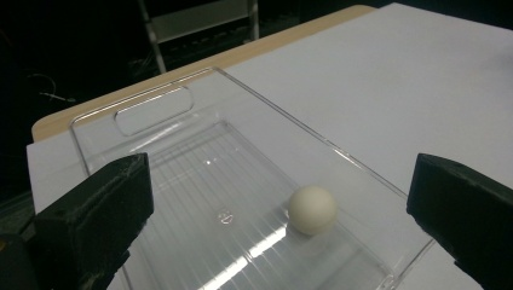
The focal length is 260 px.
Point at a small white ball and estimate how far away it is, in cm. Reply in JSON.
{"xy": [311, 209], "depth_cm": 21.0}
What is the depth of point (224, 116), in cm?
35.7
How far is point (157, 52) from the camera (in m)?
1.57
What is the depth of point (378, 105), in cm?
35.9
